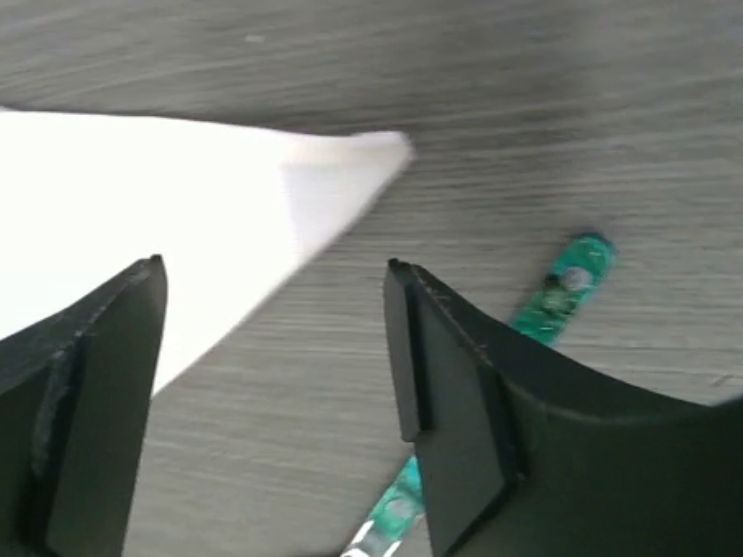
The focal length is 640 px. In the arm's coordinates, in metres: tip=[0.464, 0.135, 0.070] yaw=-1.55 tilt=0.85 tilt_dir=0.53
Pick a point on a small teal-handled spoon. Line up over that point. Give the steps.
Small teal-handled spoon: at (581, 267)
Where the gripper would land: (371, 233)
Offset right in the image ≈ 0.061 m
Offset up in the image ≈ -0.001 m
Image right, in the arm's axes = (cos(yaw), sin(yaw)) = (cos(-1.55), sin(-1.55)) = (0.021, -1.000)
Image up, in the arm's axes = (-sin(yaw), cos(yaw)) = (1.000, 0.021)
Move = offset right × image right + offset up × image up = 0.061 × (0.021, -1.000) + (-0.001) × (1.000, 0.021) = (0.000, -0.061) m
Target = tip + move = (0.464, 0.135) + (0.000, -0.061) = (0.464, 0.074) m
Length of the move = √(0.000² + (-0.061)²) = 0.061 m
Lined up to begin with (within 0.02 m)? 0.061 ≥ 0.02, so no
